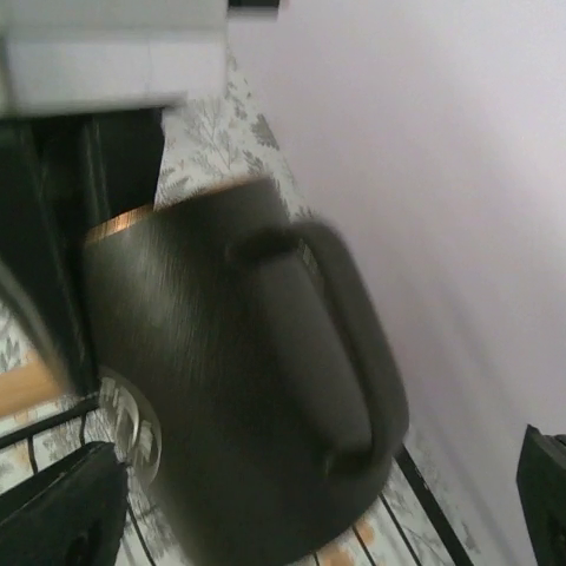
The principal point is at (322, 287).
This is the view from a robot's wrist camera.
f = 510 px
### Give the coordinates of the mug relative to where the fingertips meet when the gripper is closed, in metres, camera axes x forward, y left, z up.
[0.045, 0.025, 0.020]

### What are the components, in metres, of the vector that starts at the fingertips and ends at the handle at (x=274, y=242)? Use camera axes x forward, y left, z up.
[0.051, 0.016, 0.047]

